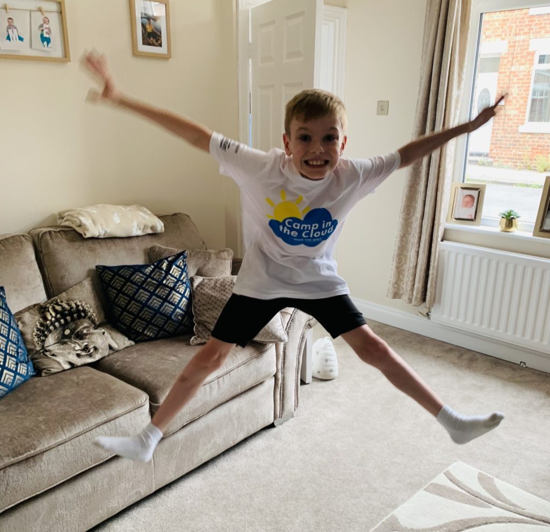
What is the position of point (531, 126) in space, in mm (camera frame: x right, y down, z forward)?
(1636, -889, 3326)

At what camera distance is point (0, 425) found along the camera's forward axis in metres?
1.75

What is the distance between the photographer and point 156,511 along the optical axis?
2.08 meters

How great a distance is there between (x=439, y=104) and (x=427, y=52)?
13.4 inches

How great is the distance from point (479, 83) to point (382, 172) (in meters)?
2.19

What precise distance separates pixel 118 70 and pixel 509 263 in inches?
103

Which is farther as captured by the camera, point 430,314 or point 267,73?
point 430,314

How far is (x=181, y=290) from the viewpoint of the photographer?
103 inches

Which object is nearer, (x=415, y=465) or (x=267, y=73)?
(x=415, y=465)

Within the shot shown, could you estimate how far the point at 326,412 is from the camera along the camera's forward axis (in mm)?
2811

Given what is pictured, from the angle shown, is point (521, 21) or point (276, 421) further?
point (521, 21)

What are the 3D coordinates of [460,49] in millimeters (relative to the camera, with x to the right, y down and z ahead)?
(1165, -1360, 3273)

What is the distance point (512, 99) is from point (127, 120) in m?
2.44

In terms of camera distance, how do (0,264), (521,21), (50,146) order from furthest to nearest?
1. (521,21)
2. (50,146)
3. (0,264)

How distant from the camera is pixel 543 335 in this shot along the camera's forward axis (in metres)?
3.23

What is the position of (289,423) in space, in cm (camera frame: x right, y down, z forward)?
(8, 82, 271)

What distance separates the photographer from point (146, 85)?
10.2 feet

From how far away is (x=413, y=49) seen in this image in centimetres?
360

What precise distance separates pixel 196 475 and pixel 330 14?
3.29m

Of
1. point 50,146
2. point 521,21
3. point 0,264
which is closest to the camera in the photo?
point 0,264

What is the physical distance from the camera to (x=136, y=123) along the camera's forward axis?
310 centimetres

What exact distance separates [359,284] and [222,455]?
2.19 metres

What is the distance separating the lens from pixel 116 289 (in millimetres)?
2539
